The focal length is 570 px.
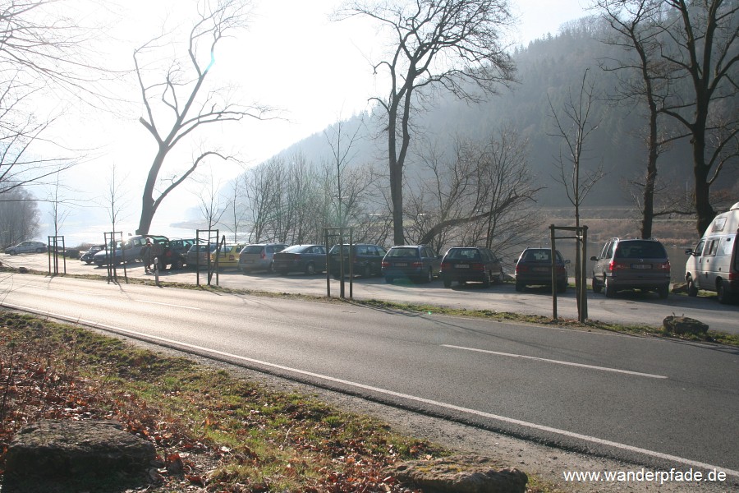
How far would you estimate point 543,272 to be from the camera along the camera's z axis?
2072 centimetres

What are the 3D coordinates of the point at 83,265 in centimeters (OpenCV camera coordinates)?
(-2212, 149, 4391)

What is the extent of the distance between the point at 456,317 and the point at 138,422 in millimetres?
9202

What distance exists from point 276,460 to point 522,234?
33.5 m

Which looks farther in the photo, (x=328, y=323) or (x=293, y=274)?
(x=293, y=274)

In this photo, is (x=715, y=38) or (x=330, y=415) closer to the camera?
(x=330, y=415)

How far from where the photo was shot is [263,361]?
29.3 feet

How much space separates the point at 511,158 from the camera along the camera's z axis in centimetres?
3569

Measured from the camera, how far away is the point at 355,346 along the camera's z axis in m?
9.94

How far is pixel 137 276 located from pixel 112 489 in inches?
1139

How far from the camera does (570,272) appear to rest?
134 feet

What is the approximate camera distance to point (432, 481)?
3957 mm

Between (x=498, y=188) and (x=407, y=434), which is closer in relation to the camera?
(x=407, y=434)

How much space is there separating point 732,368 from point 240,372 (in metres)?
7.00

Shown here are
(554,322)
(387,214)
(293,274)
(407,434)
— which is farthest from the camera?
(387,214)

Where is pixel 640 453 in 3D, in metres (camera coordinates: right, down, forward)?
(2.40, 1.82, 5.02)

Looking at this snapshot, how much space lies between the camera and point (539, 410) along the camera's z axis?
6230mm

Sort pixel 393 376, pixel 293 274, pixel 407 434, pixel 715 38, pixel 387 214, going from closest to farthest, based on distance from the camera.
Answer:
pixel 407 434
pixel 393 376
pixel 715 38
pixel 293 274
pixel 387 214

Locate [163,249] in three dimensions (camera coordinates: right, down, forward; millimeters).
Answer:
(-13171, 184, 36375)

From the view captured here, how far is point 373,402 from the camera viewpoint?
22.4ft

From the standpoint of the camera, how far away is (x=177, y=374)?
26.7 ft

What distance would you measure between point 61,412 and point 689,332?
1025 cm

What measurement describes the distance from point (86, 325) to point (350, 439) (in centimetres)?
912
